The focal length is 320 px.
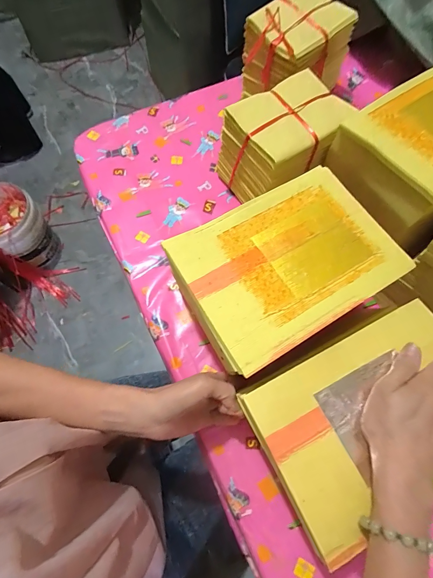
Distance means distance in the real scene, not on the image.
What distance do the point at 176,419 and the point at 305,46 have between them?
0.579 meters

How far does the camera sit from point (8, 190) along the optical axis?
3.885ft

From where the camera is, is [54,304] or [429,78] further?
[54,304]

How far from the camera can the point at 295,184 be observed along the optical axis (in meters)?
0.390

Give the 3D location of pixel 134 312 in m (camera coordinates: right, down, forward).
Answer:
(-0.324, 0.093, 1.256)

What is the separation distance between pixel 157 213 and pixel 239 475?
0.416m

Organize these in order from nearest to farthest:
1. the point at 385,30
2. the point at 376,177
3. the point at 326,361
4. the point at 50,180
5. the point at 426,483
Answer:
the point at 426,483, the point at 326,361, the point at 376,177, the point at 385,30, the point at 50,180

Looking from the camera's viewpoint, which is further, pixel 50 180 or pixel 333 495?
pixel 50 180

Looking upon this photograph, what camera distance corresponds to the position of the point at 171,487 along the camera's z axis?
1.779ft

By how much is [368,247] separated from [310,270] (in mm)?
76

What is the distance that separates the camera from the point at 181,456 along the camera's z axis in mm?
603

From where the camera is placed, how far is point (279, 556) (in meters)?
0.372

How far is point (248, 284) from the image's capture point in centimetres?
33.5

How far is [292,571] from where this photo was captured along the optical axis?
0.366 metres

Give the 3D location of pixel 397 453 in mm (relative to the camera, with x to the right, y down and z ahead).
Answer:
(151, 137, 265)

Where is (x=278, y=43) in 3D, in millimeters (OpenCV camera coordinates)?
(100, -394, 510)

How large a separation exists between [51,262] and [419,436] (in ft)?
4.562

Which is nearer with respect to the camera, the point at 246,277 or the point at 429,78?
the point at 246,277

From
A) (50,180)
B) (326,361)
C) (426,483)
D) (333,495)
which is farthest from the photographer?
(50,180)

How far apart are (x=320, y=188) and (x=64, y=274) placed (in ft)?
3.965

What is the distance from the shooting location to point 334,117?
46.8 cm

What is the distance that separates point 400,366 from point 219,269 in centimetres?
20.3

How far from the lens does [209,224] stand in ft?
1.196
